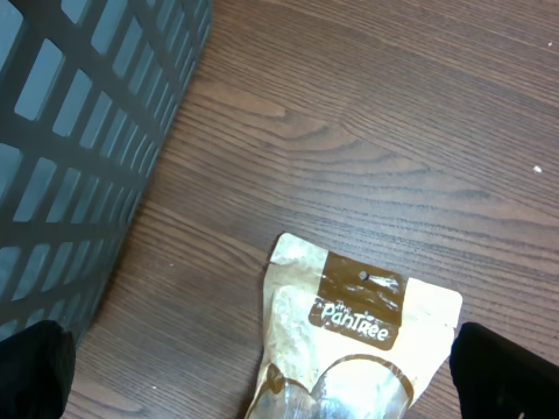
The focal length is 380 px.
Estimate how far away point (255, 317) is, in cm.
32.3
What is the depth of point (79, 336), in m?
0.300
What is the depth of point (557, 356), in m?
0.310
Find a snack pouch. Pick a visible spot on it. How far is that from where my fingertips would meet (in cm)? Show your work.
Where the fingertips would meet: pixel (246, 344), depth ≈ 9.5 cm
Snack pouch: pixel (360, 321), depth ≈ 30.0 cm
Forward = object depth - fingertip depth = 30.0 - 9.5 = 20.5 cm
Right of the fingertips ≈ 8.9 cm
Down from the fingertips ≈ 5.5 cm
Total distance = √(forward² + right² + down²) = √(20.5² + 8.9² + 5.5²) = 23.0 cm
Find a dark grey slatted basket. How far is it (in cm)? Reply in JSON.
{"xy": [32, 87], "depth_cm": 12.3}
